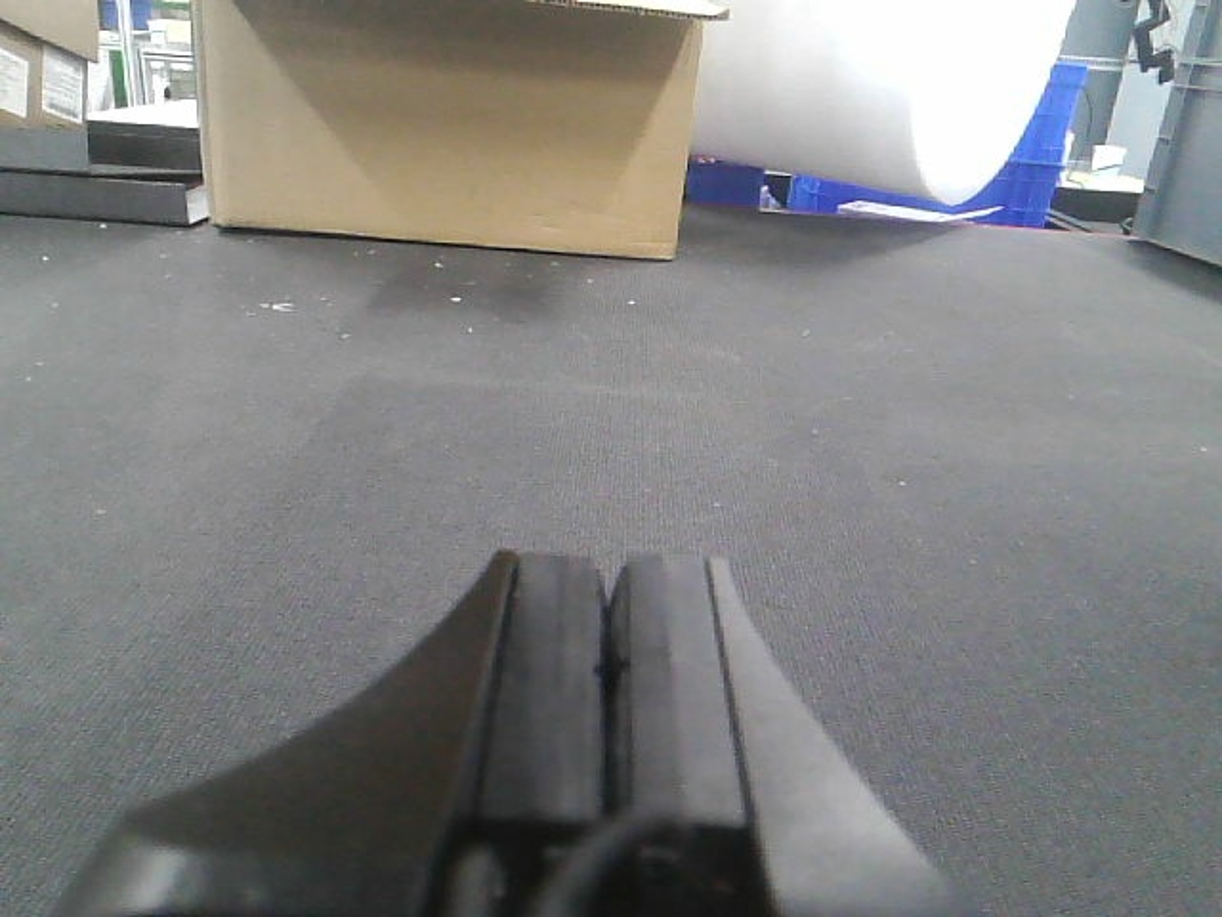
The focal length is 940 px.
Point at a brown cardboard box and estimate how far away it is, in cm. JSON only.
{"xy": [472, 123], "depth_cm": 88.1}
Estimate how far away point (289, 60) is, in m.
0.843
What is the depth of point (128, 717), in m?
0.290
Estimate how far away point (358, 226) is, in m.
0.909
